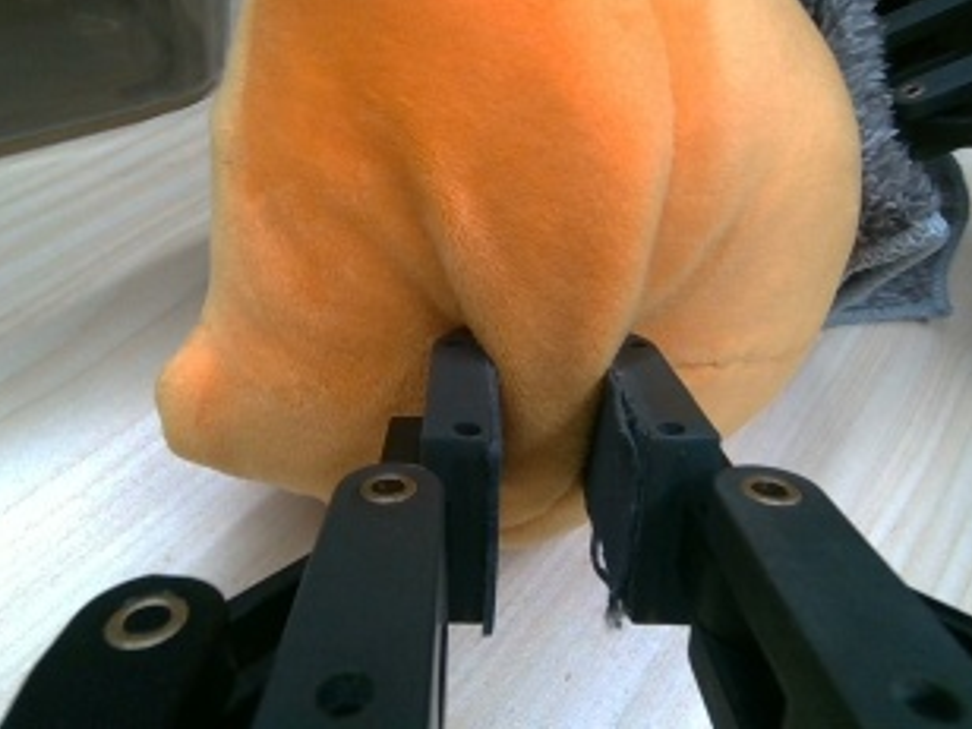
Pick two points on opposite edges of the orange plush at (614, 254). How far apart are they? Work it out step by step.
Physical size ≈ 10.6 cm
Edges: (215, 171), (830, 299)
Size in the image = √((830 − 215)² + (299 − 171)²) = 628 px
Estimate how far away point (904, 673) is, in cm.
4.7
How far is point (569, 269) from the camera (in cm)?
8.7
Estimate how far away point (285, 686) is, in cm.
4.8
